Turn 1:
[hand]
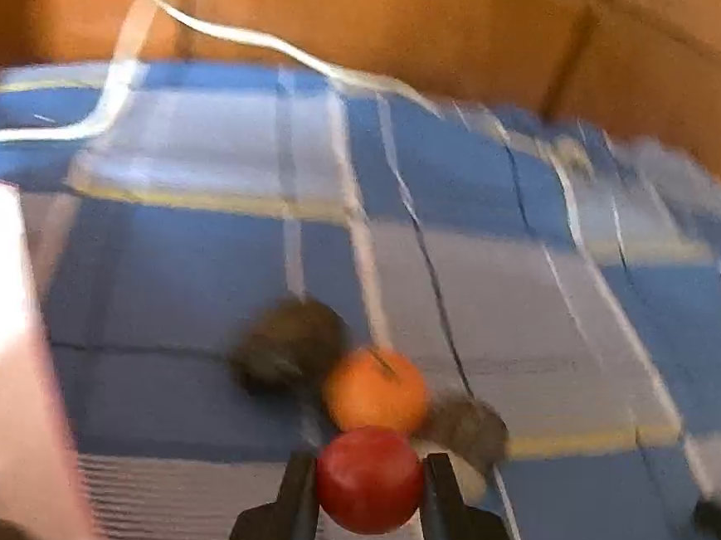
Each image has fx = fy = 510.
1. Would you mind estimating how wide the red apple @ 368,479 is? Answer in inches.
about 0.9 inches
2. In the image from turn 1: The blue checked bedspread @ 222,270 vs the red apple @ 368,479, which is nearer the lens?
the red apple
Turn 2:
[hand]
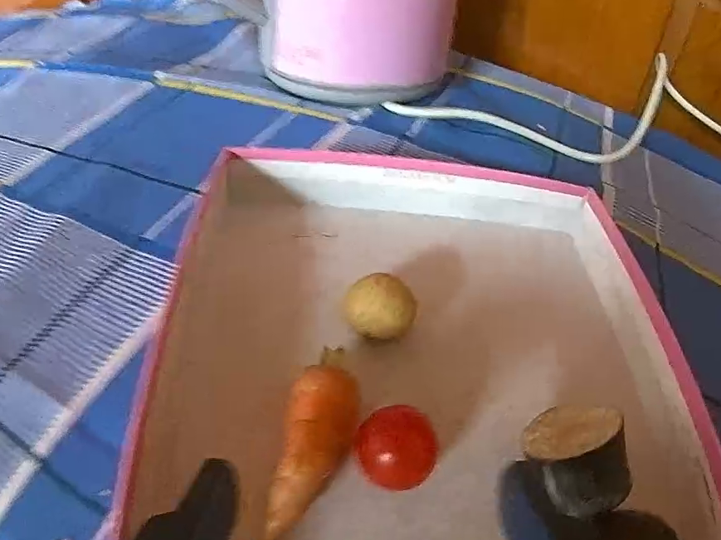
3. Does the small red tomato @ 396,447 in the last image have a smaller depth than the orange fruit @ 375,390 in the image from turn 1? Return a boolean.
true
